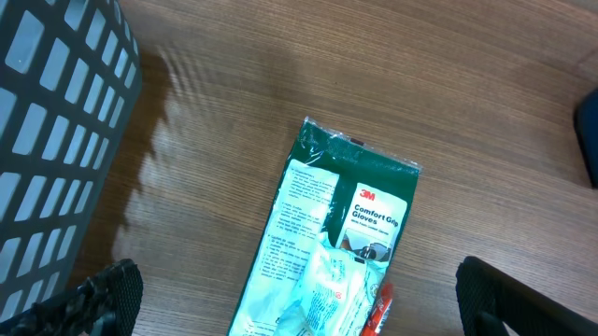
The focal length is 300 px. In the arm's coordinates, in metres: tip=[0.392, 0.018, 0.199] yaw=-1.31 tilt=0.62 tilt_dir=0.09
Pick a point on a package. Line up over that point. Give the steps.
Package: at (343, 197)
Going straight down, the gripper lands at: (272, 234)
Error right in the picture ≈ 0.068 m
Error up in the picture ≈ 0.036 m
Picture right, in the arm's axes = (cos(yaw), sin(yaw)) = (cos(-1.31), sin(-1.31)) = (0.258, -0.966)
Picture up, in the arm's axes = (-sin(yaw), cos(yaw)) = (0.966, 0.258)
Move = error right × picture right + error up × picture up = 0.068 × (0.258, -0.966) + 0.036 × (0.966, 0.258) = (0.052, -0.056) m
Goal = tip + move = (0.392, 0.018) + (0.052, -0.056) = (0.444, -0.038) m
Length of the move = √(0.052² + (-0.056)²) = 0.076 m
Lined up before moving (within 0.02 m)? 0.076 ≥ 0.02, so no
